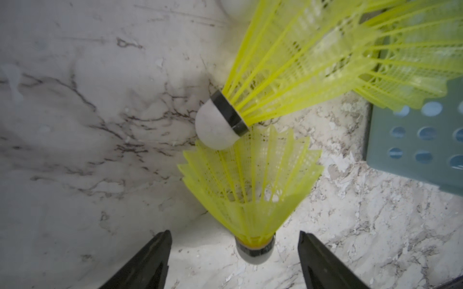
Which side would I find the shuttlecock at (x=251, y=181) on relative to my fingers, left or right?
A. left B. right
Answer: B
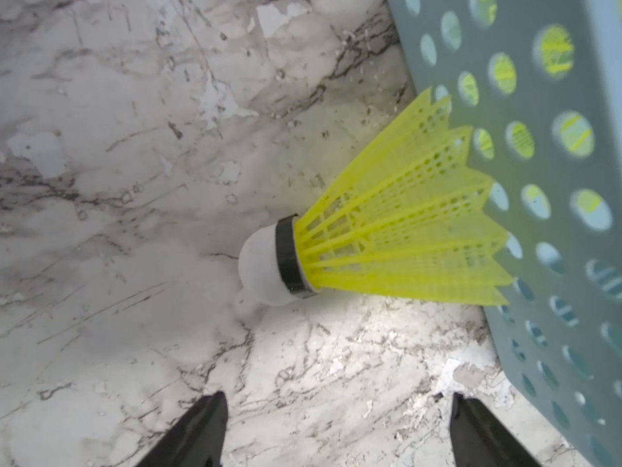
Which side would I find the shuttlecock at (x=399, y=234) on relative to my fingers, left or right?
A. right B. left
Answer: A
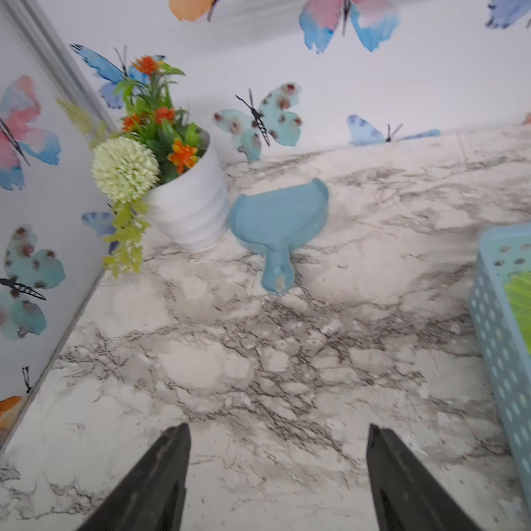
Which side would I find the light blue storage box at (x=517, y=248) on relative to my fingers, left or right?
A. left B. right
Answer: B
